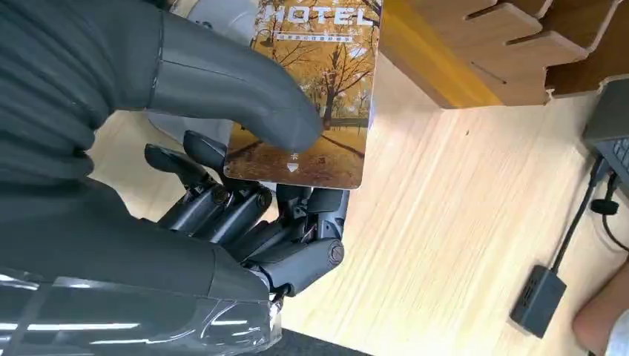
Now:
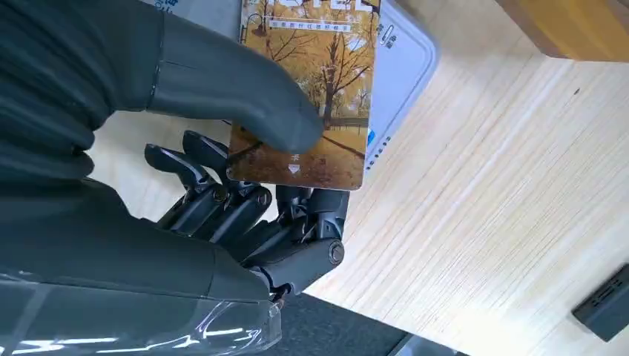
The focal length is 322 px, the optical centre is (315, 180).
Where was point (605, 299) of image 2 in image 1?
[528, 299]
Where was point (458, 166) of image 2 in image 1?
[399, 196]
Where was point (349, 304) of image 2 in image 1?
[329, 339]
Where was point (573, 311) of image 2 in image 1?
[511, 315]
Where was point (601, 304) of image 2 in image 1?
[528, 303]
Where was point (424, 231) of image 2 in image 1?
[383, 256]
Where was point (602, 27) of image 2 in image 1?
[471, 86]
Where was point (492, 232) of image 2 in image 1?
[434, 251]
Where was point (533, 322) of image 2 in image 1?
[484, 333]
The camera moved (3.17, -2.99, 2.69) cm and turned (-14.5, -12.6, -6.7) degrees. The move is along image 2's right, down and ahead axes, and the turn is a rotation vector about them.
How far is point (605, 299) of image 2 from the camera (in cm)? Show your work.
In image 1: (528, 299)
Lens distortion: small
With the camera's turn undone = (528, 299) rotated by (14.5, 12.6, 6.7) degrees = (613, 256)
Shift in y = 256 − 299 = -43 px
Pixels from centre = 256 − 180 = 76 px
Depth = (focal length × move down − pixels from centre × move ahead) ÷ shift = (322 × (-2.99) − 76 × 2.69) ÷ (-43) = (-962.78 − 204.44) ÷ (-43) = -1167.22 ÷ (-43) = 27.1 cm
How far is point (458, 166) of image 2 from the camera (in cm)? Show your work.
In image 1: (399, 196)
Lens distortion: small
With the camera's turn undone = (399, 196) rotated by (14.5, 12.6, 6.7) degrees = (485, 127)
Shift in y = 127 − 166 = -39 px
Pixels from centre = 127 − 180 = -53 px
Depth = (focal length × move down − pixels from centre × move ahead) ÷ shift = (322 × (-2.99) − (-53) × 2.69) ÷ (-39) = (-962.78 − (-142.57)) ÷ (-39) = -820.21 ÷ (-39) = 21.0 cm
